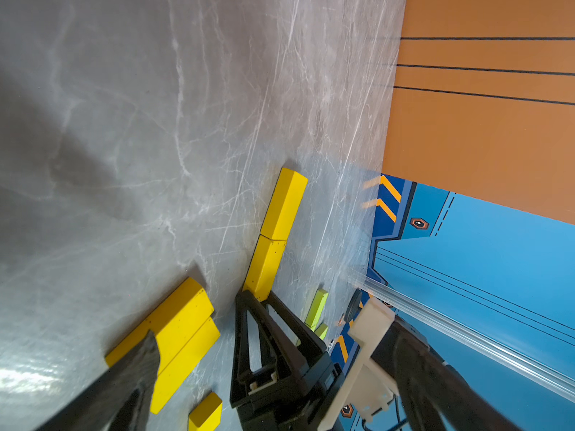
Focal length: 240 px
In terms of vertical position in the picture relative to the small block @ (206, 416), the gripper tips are further up.
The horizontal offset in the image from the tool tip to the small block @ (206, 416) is 6.7 centimeters to the left.
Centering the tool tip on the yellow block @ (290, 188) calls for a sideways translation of 1.0 centimeters to the right.
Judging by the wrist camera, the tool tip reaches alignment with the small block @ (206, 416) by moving down.
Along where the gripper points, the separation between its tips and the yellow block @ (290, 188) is 13.6 centimeters.
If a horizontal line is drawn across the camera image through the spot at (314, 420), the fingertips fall above it.
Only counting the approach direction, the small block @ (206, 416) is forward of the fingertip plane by 5.6 centimeters.
